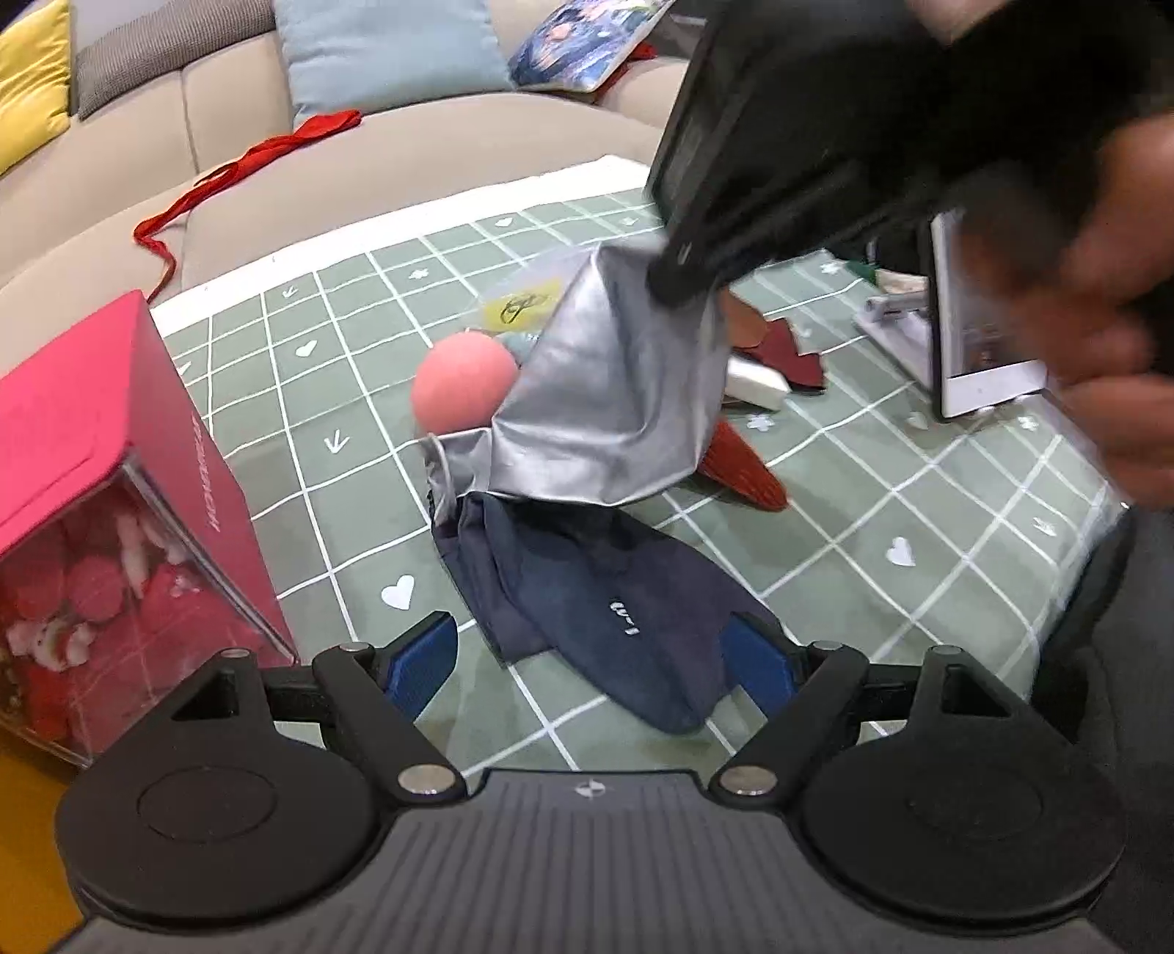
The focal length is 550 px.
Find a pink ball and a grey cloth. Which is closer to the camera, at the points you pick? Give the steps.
Pink ball: pixel (467, 376), depth: about 22.0 cm
Grey cloth: pixel (613, 405), depth: about 17.7 cm
Comparison: 17.7 < 22.0
Answer: grey cloth
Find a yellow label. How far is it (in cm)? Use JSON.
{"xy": [523, 310], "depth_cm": 26.9}
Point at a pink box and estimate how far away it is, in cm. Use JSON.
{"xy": [132, 568], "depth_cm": 10.9}
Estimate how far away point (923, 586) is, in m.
0.201
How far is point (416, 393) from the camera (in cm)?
22.6
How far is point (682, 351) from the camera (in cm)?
16.7
